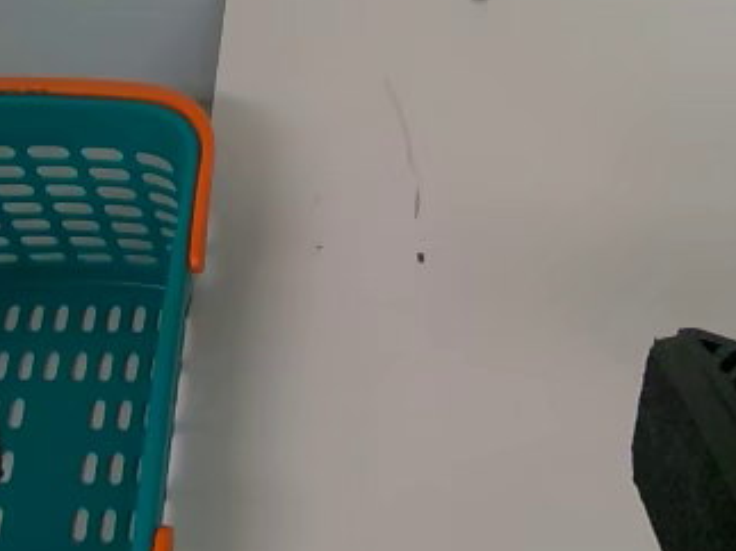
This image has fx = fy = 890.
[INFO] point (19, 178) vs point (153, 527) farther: point (19, 178)
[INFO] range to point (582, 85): 0.559 meters
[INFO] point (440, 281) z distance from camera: 0.496 meters
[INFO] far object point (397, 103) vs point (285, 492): point (397, 103)
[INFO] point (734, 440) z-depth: 0.093 meters
